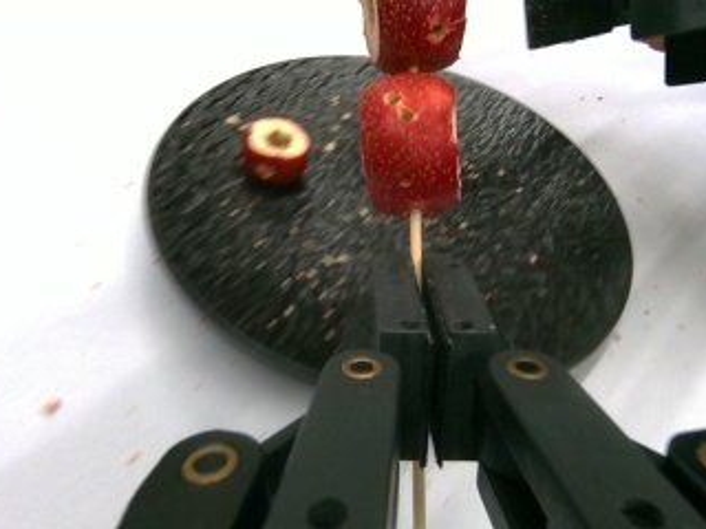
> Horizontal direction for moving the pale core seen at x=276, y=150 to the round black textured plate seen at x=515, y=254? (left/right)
Right
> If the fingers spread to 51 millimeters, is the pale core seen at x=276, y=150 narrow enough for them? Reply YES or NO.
YES
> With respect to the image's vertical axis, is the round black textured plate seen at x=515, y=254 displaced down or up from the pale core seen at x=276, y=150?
Down
